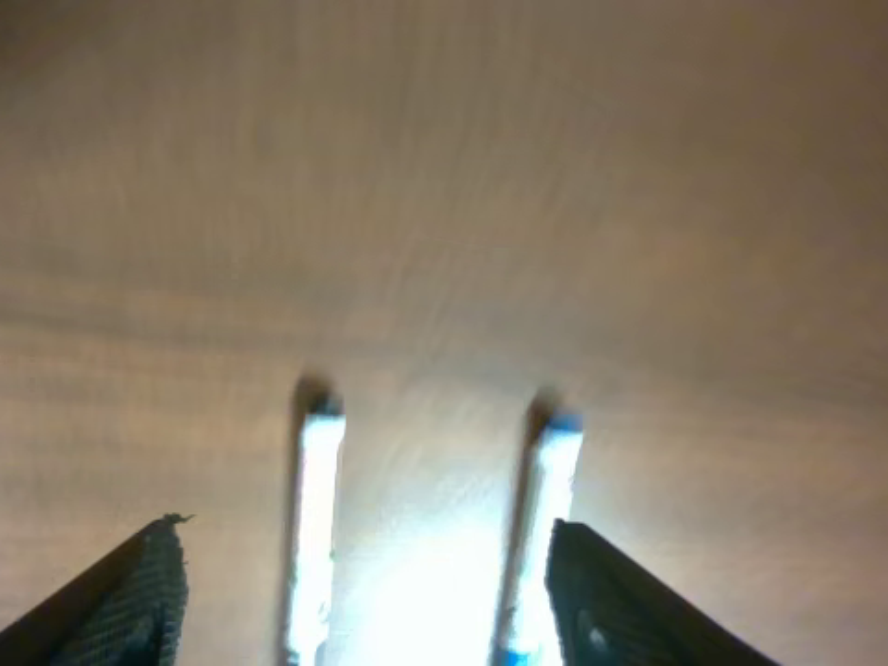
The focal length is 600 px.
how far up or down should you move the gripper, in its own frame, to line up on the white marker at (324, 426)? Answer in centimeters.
Go 6.2 cm down.
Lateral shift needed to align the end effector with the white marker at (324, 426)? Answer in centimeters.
Estimate: 1.9 cm left.
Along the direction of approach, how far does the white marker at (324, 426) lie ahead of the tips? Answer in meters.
About 0.129 m along the axis.
